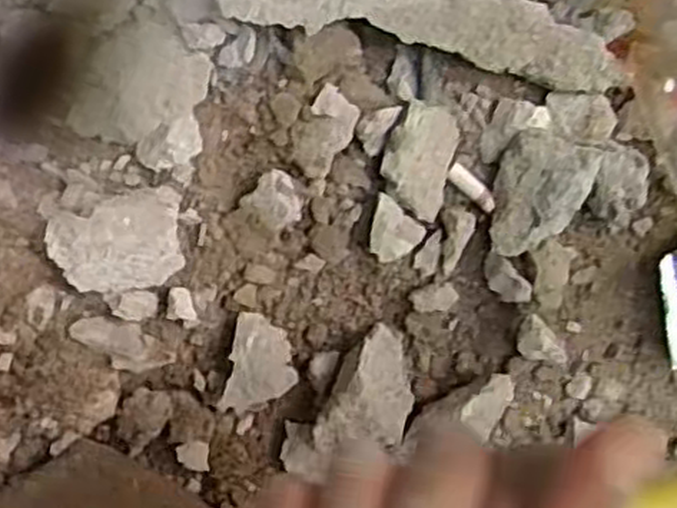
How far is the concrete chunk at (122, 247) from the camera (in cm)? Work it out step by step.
Opposite edges: (44, 240), (180, 240)
Real size ~ 5.5 cm
Apparent size = 180 - 44 = 136 px
Focal length ~ 870 px
Distance = focal length * real size / apparent size = 870 * 5.5 / 136 = 35.2 cm
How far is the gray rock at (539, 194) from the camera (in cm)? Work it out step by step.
Opposite edges: (550, 132), (510, 258)
Real size ~ 5.6 cm
Apparent size = sqrt((550 - 510)**2 + (258 - 132)**2) = 132 px
Distance = focal length * real size / apparent size = 870 * 5.6 / 132 = 36.9 cm
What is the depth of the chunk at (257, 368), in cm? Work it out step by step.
Opposite edges: (253, 312), (253, 411)
Real size ~ 4.2 cm
Apparent size = 411 - 312 = 99 px
Distance = focal length * real size / apparent size = 870 * 4.2 / 99 = 36.9 cm
